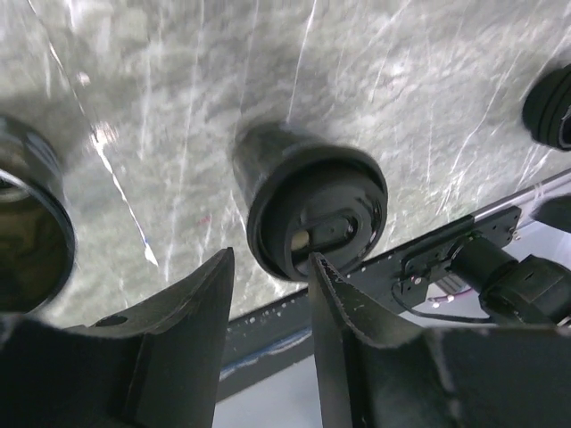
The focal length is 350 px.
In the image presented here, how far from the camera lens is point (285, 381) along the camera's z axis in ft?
1.53

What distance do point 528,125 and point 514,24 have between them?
0.391 ft

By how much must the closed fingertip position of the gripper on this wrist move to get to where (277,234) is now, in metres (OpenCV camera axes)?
(0.002, -0.009, 0.030)

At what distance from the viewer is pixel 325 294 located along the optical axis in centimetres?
9.6

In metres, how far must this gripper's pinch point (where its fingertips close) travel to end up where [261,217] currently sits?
0.04

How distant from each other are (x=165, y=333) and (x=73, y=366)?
0.02 m

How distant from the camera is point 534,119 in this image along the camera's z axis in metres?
0.37

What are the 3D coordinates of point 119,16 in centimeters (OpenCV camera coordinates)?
(-9.5, -11.4, 19.8)

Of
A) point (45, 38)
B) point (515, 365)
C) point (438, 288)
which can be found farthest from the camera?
point (438, 288)

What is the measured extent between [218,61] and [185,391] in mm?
210

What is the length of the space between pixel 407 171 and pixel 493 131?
4.73 inches

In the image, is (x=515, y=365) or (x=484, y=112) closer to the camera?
(x=515, y=365)

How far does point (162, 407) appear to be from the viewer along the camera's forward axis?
0.07 metres

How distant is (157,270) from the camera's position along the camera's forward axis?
0.30 meters

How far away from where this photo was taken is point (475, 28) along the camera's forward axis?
0.30 metres

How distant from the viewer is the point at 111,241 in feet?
0.87

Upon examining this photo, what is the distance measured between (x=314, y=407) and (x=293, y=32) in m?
0.53

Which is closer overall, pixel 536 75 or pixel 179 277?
pixel 179 277

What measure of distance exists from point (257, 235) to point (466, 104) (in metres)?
0.28

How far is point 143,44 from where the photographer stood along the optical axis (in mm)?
209

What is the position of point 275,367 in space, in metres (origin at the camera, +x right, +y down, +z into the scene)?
(-0.012, 0.191, 0.439)

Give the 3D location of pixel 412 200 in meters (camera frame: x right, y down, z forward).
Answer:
(0.143, -0.018, 0.388)

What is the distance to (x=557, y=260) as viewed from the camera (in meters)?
0.64

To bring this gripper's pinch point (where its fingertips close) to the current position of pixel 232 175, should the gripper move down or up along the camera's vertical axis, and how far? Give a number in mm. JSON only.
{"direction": "up", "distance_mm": 51}

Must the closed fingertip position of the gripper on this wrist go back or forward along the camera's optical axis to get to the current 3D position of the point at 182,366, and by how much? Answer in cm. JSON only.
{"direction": "back", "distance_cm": 7.1}

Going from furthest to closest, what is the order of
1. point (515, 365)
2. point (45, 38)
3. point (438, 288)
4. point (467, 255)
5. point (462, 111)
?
1. point (438, 288)
2. point (467, 255)
3. point (462, 111)
4. point (45, 38)
5. point (515, 365)

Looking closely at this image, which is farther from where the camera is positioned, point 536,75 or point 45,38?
point 536,75
